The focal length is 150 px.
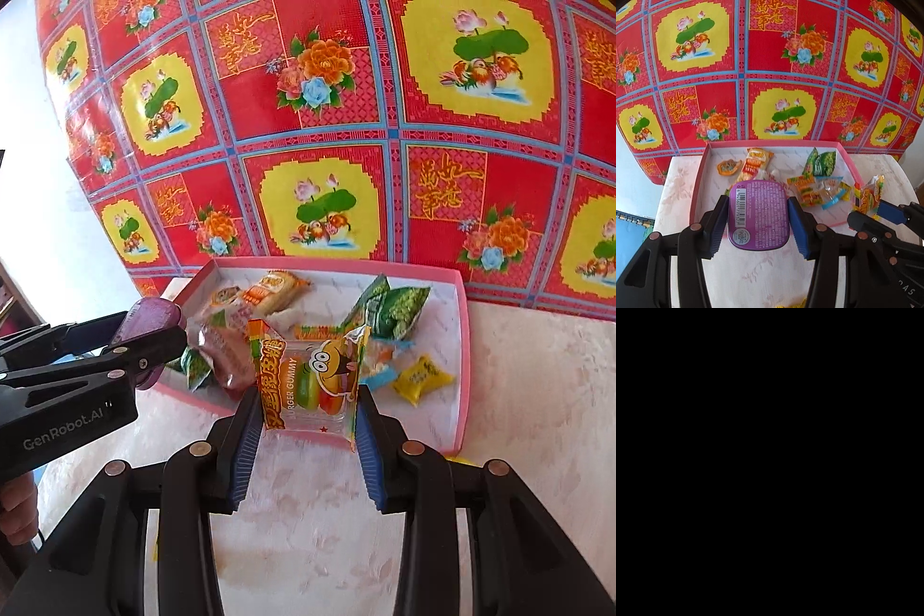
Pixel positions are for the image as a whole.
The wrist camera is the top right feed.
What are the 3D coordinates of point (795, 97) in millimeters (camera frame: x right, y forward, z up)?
(44, 229, 95)

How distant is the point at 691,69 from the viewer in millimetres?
168

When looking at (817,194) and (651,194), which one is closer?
(817,194)

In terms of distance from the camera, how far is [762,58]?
17.7cm

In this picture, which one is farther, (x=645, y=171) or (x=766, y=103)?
(x=645, y=171)

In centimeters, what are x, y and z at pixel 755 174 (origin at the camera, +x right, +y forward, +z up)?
(-2.3, 22.8, -3.2)

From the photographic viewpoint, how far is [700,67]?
0.553 ft

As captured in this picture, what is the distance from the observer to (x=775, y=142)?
285 mm

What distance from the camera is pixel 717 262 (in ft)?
0.466

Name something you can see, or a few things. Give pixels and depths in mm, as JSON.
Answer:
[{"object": "shallow pink box", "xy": [697, 189], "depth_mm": 194}, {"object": "purple tin", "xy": [759, 213], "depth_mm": 102}, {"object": "burger gummy packet", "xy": [869, 196], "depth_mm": 115}, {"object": "small round orange packet", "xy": [727, 167], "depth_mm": 239}, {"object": "long orange-and-yellow packet", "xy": [754, 163], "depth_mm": 244}, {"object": "pale marbled bench", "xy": [758, 272], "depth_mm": 140}]

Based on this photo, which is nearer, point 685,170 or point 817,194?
point 817,194

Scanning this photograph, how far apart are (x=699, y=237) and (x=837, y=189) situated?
0.206m

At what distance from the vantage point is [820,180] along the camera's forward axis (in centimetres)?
23.9

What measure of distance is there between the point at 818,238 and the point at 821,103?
0.229 meters

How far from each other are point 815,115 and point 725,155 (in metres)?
0.192

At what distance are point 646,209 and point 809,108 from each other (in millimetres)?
738

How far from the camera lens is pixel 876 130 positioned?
294 mm

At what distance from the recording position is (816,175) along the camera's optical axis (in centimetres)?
25.7
